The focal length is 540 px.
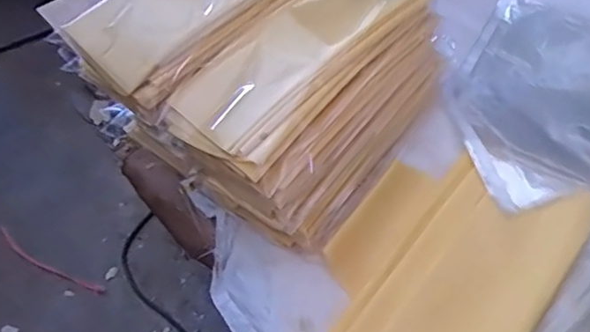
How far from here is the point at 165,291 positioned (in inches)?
43.70

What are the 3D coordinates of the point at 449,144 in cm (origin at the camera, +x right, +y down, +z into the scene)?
(17.2, -2.3, 58.0)

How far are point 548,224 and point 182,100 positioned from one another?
0.384 meters

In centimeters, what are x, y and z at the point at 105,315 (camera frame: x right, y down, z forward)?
(-34.3, 27.6, 106.0)

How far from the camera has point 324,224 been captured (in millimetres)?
538

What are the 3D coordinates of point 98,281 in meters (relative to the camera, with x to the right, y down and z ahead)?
(-0.369, 0.220, 1.098)

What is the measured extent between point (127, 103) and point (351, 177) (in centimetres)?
23.5

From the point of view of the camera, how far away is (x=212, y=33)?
22.14 inches

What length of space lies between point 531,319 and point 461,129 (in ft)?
0.707

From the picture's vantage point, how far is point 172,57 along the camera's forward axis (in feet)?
1.792

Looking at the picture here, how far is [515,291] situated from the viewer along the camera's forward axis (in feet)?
1.578

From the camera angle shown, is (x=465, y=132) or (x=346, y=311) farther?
(x=465, y=132)

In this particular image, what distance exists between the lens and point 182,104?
0.542 meters

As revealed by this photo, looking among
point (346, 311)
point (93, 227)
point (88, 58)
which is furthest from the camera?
point (93, 227)

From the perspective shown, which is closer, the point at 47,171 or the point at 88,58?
the point at 88,58

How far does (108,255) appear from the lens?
1.141 meters

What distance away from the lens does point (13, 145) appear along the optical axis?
1320mm

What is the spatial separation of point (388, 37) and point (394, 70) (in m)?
0.037

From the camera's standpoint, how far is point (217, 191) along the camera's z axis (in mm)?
581

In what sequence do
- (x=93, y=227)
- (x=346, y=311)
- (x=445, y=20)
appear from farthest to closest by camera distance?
1. (x=93, y=227)
2. (x=445, y=20)
3. (x=346, y=311)

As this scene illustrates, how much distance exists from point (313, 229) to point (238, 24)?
0.744ft

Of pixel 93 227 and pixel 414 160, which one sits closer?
pixel 414 160

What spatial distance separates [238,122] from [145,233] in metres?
0.712
